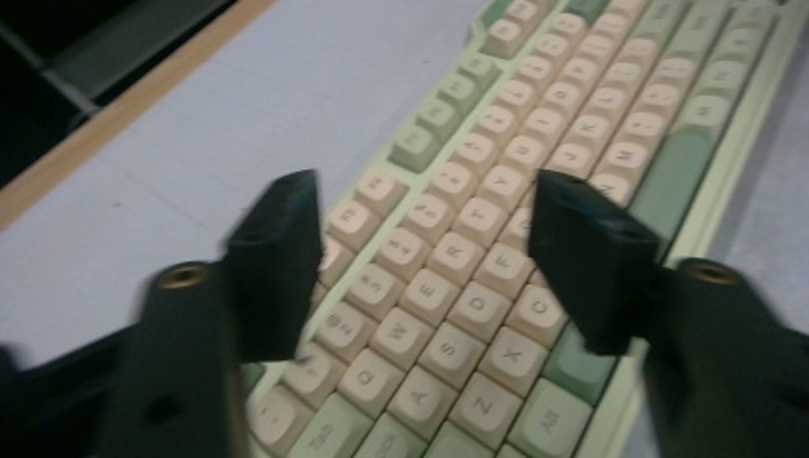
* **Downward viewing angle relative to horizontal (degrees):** 53 degrees
